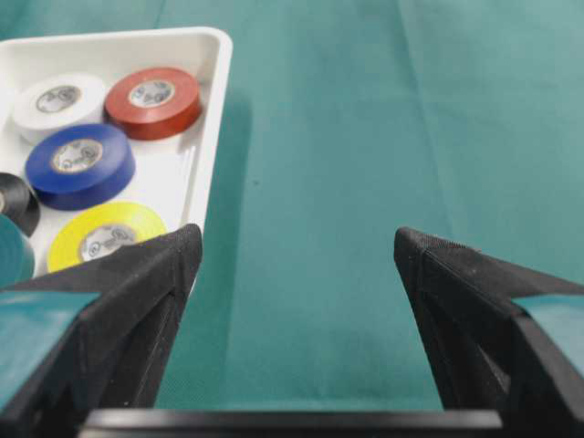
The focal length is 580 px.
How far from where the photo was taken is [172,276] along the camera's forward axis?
0.14 meters

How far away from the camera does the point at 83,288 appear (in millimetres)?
110

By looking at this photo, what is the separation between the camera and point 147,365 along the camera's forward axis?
13.2 centimetres

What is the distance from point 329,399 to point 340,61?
317mm

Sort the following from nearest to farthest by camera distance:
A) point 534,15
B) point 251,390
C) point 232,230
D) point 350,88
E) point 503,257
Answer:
point 251,390 → point 503,257 → point 232,230 → point 350,88 → point 534,15

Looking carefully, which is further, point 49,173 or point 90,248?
point 49,173

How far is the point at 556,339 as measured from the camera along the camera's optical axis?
0.09 metres

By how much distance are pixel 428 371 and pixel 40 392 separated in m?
0.25

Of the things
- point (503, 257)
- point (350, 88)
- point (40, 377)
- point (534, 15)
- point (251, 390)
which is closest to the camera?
point (40, 377)

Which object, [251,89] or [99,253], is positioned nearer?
[99,253]

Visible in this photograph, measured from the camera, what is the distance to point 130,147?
43.4cm

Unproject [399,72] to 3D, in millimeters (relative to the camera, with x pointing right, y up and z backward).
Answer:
(99, 122, -497)

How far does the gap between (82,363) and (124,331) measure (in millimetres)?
17

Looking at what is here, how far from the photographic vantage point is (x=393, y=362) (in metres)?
0.31

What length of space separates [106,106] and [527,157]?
0.32 meters

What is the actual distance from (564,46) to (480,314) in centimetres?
48.2

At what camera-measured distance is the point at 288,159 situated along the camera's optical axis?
0.43 m

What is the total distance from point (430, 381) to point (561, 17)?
0.40 meters

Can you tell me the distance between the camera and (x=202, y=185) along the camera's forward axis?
36.4 cm

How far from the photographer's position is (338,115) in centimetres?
46.4

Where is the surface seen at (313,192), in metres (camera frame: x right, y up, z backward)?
(0.021, 0.016, -0.407)

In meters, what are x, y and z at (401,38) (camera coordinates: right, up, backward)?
(0.109, 0.163, -0.534)

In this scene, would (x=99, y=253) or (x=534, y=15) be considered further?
(x=534, y=15)
